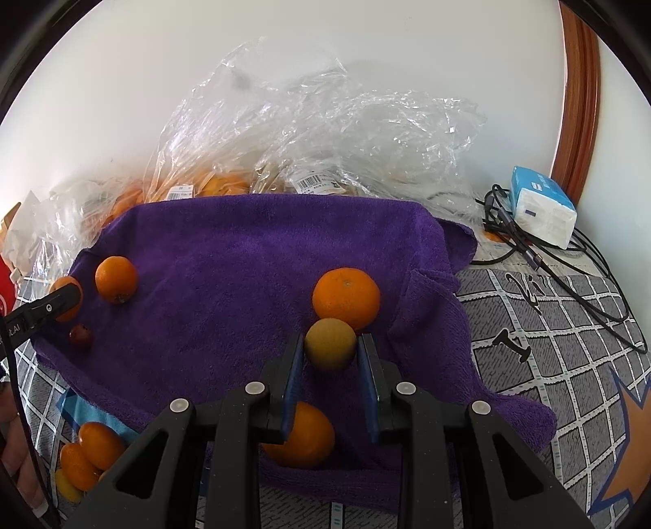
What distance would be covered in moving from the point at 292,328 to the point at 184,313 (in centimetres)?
8.6

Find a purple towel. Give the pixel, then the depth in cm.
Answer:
(244, 260), 20.0 cm

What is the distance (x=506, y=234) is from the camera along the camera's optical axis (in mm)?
235

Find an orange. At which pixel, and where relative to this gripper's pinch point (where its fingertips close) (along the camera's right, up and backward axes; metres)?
(346, 297), offset (0.008, 0.025, -0.009)

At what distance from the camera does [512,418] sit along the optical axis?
7.2 cm

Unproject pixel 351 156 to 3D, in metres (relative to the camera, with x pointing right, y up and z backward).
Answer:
(0.024, 0.136, -0.257)

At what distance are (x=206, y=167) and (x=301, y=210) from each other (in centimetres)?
17.1

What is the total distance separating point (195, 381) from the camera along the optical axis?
124 mm

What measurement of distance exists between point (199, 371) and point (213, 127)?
0.980 ft

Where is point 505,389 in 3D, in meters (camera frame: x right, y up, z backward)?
(0.107, -0.068, -0.114)

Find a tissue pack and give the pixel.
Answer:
(543, 205)

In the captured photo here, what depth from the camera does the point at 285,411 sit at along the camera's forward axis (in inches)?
2.75

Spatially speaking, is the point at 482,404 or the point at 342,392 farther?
the point at 342,392

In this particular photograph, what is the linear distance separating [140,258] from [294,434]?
23.9 centimetres

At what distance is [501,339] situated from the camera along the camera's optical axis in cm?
13.9

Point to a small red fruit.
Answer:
(80,335)

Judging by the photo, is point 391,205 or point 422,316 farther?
point 391,205

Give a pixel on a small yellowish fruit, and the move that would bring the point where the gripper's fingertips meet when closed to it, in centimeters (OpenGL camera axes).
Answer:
(330, 344), offset (-0.1, 0.6, 1.7)

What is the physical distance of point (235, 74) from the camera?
18.6 centimetres

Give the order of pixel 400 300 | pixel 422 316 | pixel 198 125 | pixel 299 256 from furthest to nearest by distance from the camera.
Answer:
pixel 198 125
pixel 299 256
pixel 400 300
pixel 422 316

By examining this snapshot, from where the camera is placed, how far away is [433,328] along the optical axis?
0.126 m

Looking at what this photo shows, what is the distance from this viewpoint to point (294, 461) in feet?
0.256
